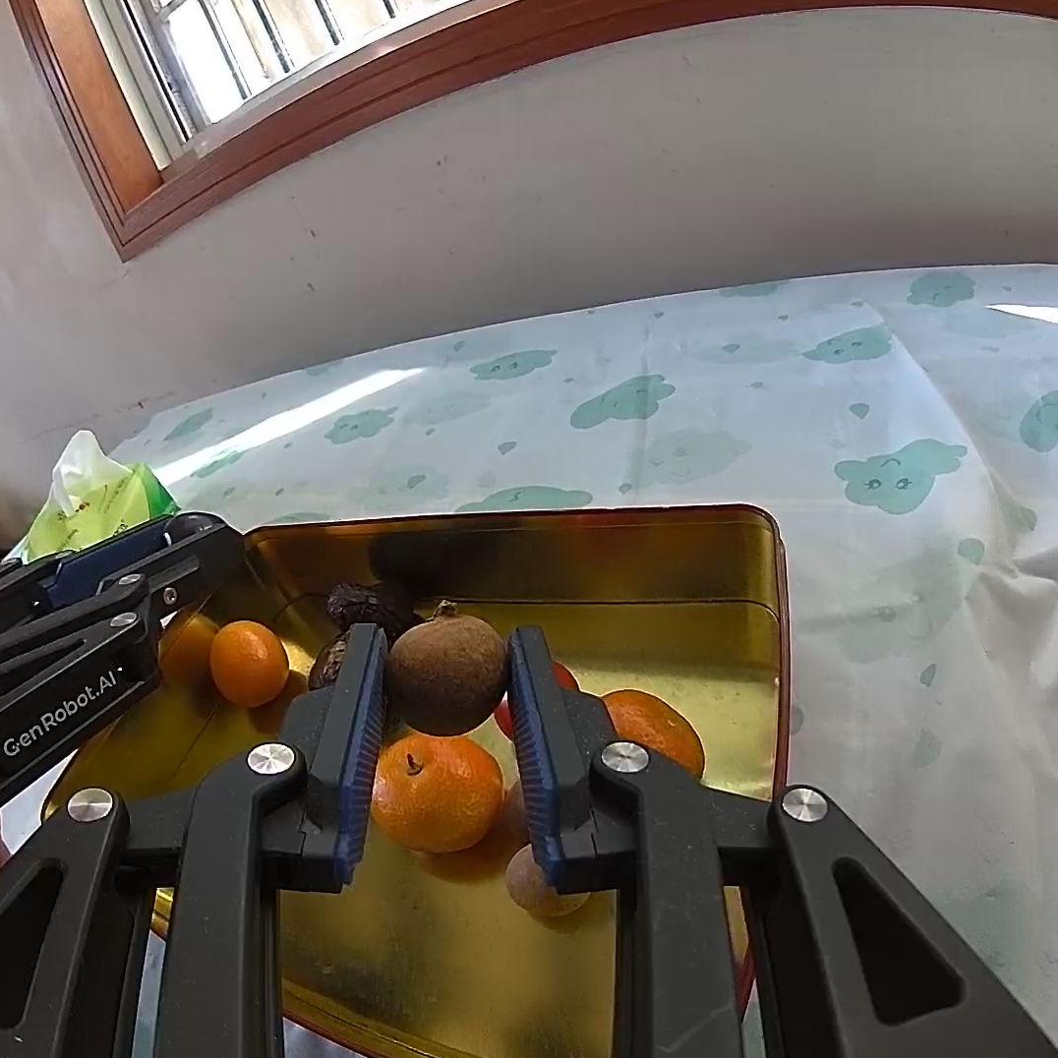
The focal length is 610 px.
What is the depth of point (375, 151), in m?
0.575
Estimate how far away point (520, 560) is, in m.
0.227
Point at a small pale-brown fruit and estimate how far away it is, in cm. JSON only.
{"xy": [523, 878], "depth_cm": 13.8}
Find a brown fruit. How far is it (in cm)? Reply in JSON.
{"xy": [446, 674], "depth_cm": 10.6}
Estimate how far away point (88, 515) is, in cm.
39.4
